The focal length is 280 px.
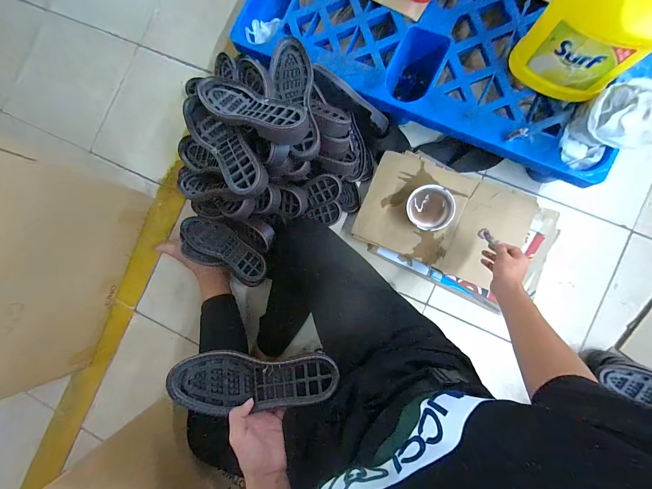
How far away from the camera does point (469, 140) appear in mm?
693

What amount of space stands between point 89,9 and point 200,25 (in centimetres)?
40.8

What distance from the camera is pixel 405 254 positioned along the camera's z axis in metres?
0.763

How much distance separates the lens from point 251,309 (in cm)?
85.2

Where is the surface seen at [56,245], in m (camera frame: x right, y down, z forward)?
(-0.631, 0.003, 0.656)

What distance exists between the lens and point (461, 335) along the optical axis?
75.5 cm

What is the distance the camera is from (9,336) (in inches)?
24.39

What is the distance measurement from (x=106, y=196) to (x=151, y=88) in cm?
43.3

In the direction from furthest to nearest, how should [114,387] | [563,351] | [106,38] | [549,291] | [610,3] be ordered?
[106,38] > [114,387] > [549,291] > [610,3] > [563,351]

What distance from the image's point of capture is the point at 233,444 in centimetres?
39.1

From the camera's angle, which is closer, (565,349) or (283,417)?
(565,349)

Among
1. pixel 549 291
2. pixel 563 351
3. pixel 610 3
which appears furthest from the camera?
pixel 549 291

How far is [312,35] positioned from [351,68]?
0.138m

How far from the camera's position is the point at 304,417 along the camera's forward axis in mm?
445

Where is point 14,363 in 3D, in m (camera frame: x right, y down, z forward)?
(-0.736, 0.280, 0.661)

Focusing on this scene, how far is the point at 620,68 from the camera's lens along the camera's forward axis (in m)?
0.528

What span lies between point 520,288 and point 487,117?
422mm

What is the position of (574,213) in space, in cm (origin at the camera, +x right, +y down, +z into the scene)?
(65.9, -8.2, 74.2)

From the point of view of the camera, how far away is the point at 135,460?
57.2 centimetres

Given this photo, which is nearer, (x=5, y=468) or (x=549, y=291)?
(x=549, y=291)

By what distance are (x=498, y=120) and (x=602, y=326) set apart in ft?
1.990

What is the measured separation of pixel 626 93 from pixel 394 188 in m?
0.456
